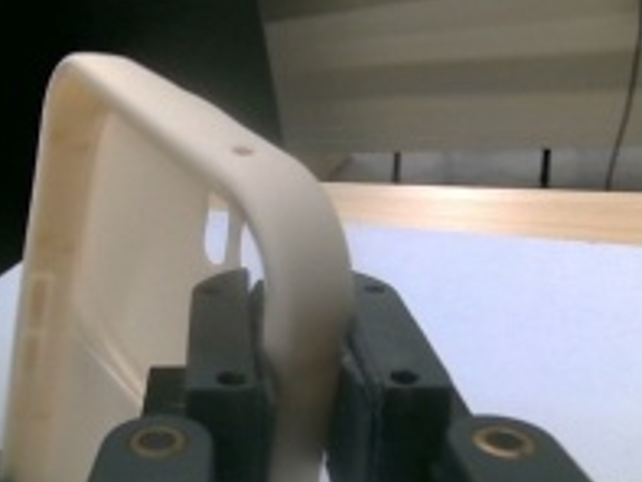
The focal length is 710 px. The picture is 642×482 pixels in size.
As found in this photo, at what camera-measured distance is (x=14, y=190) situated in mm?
1448

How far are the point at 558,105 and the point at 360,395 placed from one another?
4.971ft

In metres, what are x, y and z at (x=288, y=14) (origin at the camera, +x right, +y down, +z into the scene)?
(-0.081, -0.519, 1.666)

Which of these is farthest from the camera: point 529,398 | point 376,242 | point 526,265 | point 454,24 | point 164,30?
point 454,24

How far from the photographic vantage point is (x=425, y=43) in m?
1.559

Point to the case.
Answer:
(187, 268)

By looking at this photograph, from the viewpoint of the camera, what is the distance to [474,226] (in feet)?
1.568

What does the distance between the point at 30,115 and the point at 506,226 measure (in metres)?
1.277

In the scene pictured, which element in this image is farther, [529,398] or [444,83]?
[444,83]

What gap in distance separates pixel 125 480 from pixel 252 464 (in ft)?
0.064

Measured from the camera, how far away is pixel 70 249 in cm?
19.4

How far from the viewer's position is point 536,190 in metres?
0.508

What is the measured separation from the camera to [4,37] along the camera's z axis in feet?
4.629

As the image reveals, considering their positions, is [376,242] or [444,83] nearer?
[376,242]

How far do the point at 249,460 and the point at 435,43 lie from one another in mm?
1554

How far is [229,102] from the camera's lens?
4.641 ft

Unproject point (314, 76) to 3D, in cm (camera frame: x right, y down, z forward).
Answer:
(-2.2, -38.9, 172.3)

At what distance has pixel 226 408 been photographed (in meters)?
0.075
